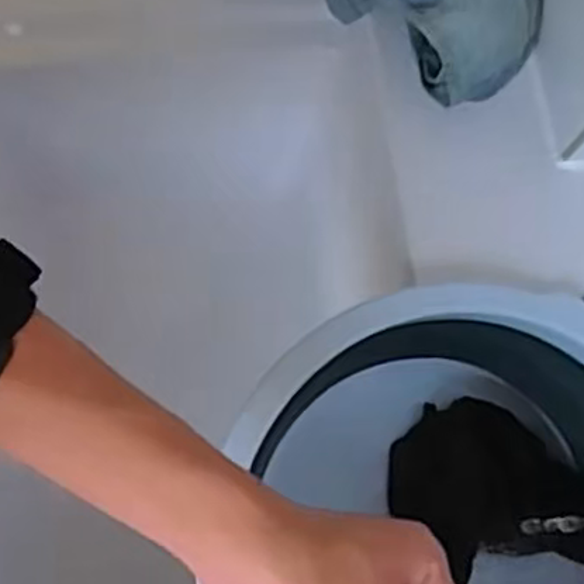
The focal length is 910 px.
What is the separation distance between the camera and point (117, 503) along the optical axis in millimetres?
367

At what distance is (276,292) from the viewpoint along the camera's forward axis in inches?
33.42

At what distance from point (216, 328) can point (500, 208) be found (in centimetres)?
28.8

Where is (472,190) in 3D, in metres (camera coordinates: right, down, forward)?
(0.149, -0.085, 0.759)

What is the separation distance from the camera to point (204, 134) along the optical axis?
2.331 feet

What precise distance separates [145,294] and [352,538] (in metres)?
0.500

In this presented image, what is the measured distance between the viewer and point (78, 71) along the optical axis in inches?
25.00

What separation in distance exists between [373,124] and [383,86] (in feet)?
0.141

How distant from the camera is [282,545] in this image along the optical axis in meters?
0.368

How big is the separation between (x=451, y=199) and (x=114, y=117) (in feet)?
0.946

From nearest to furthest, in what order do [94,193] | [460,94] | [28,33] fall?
[460,94] < [28,33] < [94,193]

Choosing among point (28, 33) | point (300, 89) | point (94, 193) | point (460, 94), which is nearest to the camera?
point (460, 94)

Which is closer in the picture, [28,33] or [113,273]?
[28,33]

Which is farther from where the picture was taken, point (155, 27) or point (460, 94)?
point (155, 27)

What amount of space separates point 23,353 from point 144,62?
0.347m

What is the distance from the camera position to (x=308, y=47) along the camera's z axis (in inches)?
24.69

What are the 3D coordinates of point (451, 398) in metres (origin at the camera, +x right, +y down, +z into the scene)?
(0.104, 0.069, 0.606)

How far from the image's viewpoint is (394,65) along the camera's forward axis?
0.649 metres

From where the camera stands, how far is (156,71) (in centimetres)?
64.1

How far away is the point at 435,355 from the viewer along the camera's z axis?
1.887ft

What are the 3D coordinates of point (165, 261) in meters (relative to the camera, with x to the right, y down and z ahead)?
(-0.117, -0.029, 0.825)

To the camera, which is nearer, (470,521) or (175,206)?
(470,521)

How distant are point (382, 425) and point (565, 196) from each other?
0.284 meters
